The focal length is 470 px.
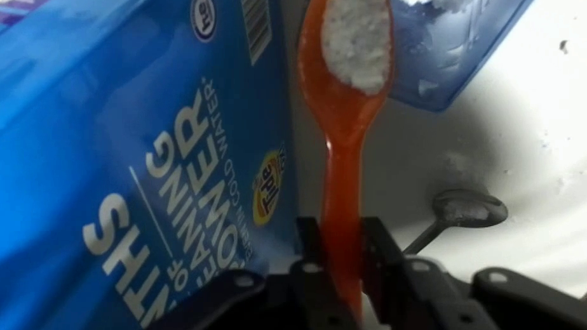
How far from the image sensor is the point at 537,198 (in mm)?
277

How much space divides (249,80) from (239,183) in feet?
0.166

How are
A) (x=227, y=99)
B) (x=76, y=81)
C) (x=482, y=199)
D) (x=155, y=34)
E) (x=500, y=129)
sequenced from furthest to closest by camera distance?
(x=482, y=199) → (x=500, y=129) → (x=227, y=99) → (x=155, y=34) → (x=76, y=81)

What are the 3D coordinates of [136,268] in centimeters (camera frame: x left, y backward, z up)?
(5.7, -16.4, -3.7)

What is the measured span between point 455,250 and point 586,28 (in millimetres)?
167

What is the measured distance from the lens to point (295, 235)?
34.7cm

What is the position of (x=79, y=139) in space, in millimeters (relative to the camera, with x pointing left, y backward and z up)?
(60, -128, 7)

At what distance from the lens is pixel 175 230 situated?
0.601 ft

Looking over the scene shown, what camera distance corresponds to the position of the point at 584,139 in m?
0.243

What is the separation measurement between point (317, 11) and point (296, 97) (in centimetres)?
12.1

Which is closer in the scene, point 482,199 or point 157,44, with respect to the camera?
point 157,44

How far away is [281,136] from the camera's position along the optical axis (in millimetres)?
279

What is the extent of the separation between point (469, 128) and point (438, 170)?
0.118ft

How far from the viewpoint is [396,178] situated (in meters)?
0.300

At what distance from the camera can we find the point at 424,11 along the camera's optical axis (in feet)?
0.697

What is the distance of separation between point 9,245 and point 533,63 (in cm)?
22.3

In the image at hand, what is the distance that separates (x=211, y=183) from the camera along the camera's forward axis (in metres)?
0.205

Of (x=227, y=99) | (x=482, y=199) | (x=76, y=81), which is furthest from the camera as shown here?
(x=482, y=199)

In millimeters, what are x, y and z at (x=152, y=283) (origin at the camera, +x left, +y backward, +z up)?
(55, -174, -46)

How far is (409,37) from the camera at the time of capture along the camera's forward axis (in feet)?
0.669

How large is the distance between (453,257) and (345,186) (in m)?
0.204

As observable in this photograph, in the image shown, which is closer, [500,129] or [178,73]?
[178,73]

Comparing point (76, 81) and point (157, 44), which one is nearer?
point (76, 81)
